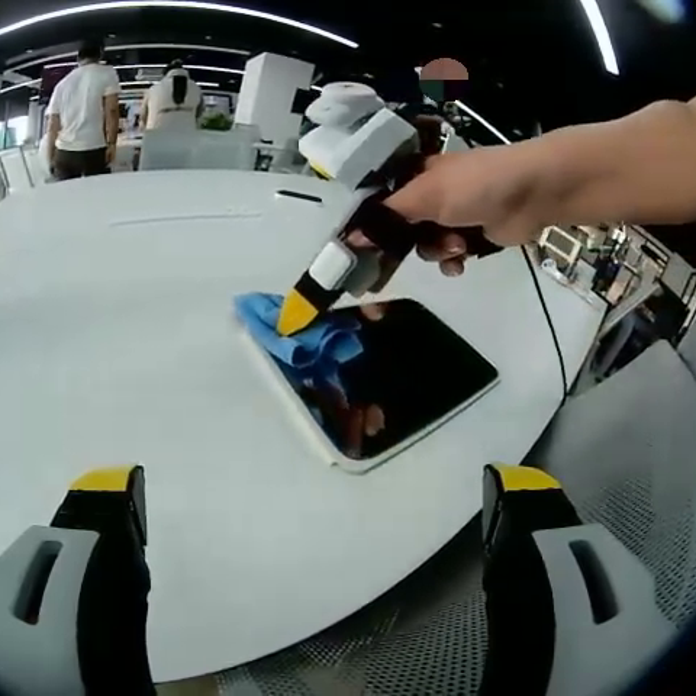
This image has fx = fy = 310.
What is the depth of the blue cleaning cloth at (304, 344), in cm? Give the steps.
Real size ~ 9.8 cm
Edges: (245, 326), (351, 359)
Size in pixels = sqrt((351 - 245)**2 + (359 - 326)**2) = 111 px
Distance from the camera = focal length * real size / size in pixels = 310 * 9.8 / 111 = 27.4 cm
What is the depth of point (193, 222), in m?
0.51
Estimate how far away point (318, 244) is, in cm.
52.7
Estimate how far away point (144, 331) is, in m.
0.26
